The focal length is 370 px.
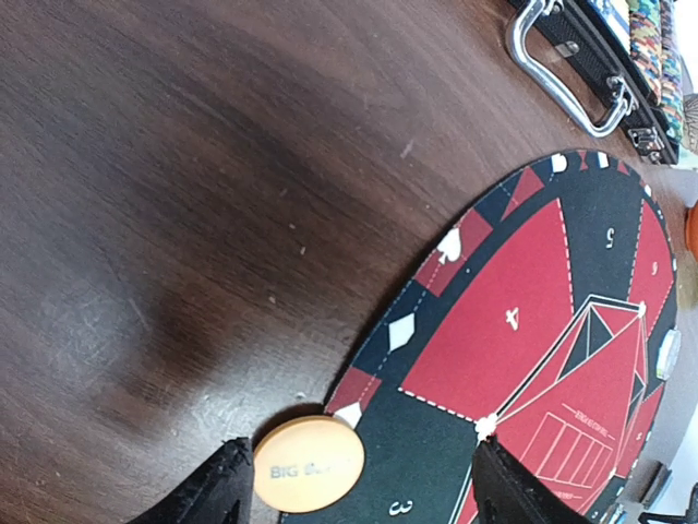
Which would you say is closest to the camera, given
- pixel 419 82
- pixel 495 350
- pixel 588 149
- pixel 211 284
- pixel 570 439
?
pixel 211 284

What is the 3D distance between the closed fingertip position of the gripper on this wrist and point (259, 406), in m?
0.052

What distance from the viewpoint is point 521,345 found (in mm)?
184

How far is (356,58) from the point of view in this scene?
0.126 metres

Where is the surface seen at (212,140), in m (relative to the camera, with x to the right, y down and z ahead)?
(-0.049, -0.044, 0.109)

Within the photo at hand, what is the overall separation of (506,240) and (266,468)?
14.7 centimetres

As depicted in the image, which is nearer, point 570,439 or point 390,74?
point 390,74

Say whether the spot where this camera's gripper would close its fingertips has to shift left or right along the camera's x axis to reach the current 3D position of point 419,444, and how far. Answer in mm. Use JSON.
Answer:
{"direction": "right", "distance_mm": 28}

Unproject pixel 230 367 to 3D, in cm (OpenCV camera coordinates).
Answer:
(-4.6, 3.4, 12.2)

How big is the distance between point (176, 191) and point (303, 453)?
107 millimetres

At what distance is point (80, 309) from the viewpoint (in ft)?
0.317

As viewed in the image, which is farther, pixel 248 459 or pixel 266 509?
pixel 266 509

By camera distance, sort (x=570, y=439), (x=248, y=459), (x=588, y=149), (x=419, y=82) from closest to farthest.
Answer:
(x=248, y=459) → (x=419, y=82) → (x=588, y=149) → (x=570, y=439)

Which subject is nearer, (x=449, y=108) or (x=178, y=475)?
(x=178, y=475)

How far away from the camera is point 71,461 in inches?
3.81

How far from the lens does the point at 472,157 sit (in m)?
0.156

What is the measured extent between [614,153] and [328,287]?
23.5 cm

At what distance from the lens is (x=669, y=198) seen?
0.279 m

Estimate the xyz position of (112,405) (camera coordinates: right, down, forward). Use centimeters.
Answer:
(-8.7, 4.7, 10.4)

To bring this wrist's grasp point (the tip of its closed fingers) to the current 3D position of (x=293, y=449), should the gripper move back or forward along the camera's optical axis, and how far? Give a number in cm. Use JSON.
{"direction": "forward", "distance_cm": 3.7}

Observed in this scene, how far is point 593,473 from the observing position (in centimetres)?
27.7

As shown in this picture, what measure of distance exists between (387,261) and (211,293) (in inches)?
2.67

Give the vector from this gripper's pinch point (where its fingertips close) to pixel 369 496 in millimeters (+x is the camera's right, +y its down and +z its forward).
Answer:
(4, 55, 61)

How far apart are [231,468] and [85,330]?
6.9cm

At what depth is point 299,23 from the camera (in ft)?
0.375

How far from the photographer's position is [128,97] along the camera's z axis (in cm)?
9.4

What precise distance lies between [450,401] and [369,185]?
0.108m
